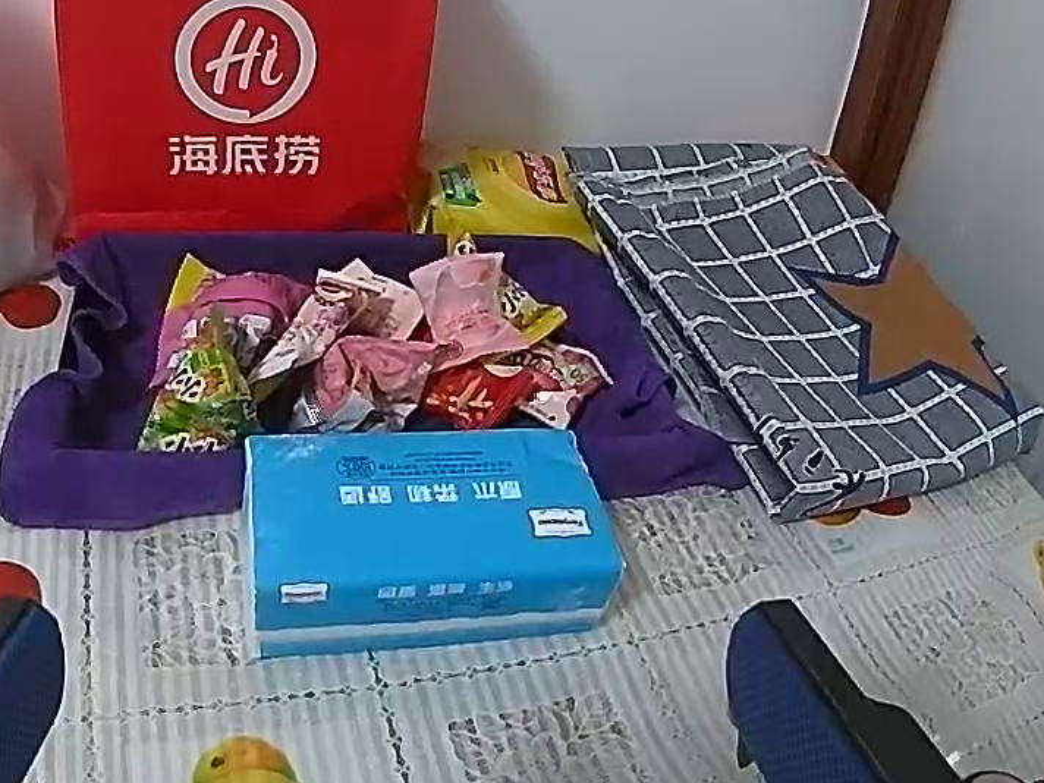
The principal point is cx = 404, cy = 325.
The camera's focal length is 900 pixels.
<question>in camera coordinates (x right, y down, z forward), what is the position of the brown star? use inches.</question>
<answer>14.8, -1.0, 22.8</answer>
